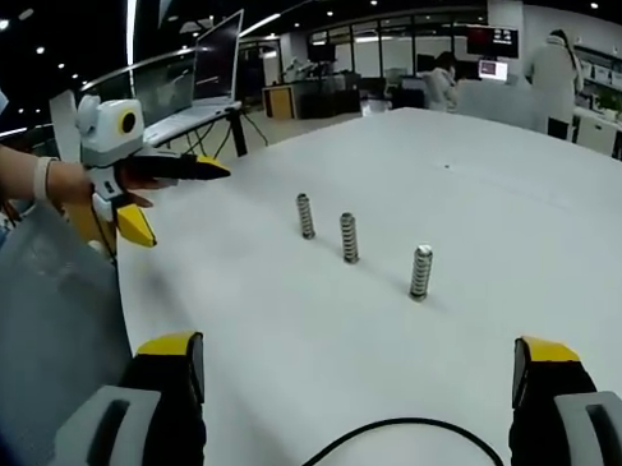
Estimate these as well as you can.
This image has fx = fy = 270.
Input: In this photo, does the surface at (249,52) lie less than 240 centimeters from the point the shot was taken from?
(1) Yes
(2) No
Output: 2
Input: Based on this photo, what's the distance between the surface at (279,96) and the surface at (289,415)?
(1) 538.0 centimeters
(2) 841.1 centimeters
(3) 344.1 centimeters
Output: 1
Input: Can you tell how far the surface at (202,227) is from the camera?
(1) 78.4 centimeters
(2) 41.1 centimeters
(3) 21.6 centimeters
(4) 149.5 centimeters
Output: 2
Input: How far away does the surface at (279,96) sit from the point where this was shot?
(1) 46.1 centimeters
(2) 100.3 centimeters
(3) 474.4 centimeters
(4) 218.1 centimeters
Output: 3
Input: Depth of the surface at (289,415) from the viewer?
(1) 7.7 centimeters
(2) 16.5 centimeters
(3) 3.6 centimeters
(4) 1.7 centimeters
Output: 2
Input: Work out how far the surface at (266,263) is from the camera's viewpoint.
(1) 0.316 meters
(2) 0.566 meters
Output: 1
